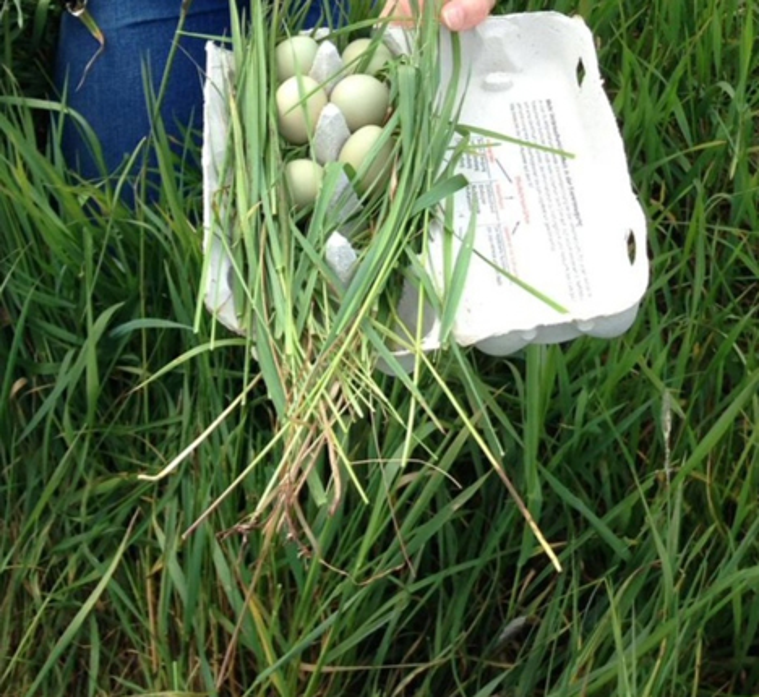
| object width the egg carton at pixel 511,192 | 24.0 centimetres |
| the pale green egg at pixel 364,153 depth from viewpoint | 108.6 centimetres |
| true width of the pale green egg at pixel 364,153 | 3.4 centimetres |
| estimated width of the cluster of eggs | 6.2 centimetres |
